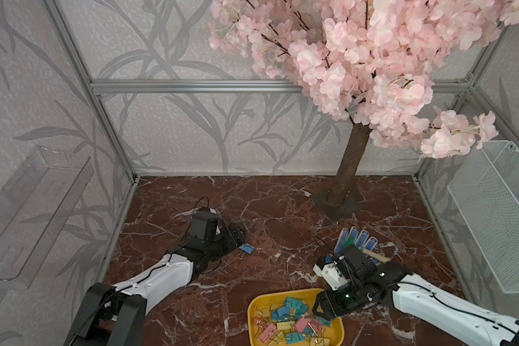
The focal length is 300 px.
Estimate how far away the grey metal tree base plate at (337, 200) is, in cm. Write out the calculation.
Edges: (325, 211), (349, 190)
True span ≈ 11.5 cm
Span in pixels = √((349 - 325)² + (211 - 190)²) = 32 px
Distance from the camera = focal length × true span / span in pixels = 300 × 11.5 / 32 = 107.8 cm
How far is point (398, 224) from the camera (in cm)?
108.2
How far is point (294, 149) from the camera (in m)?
1.192
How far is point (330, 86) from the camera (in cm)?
53.5
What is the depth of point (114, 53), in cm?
90.0
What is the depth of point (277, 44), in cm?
58.2
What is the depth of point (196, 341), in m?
0.832
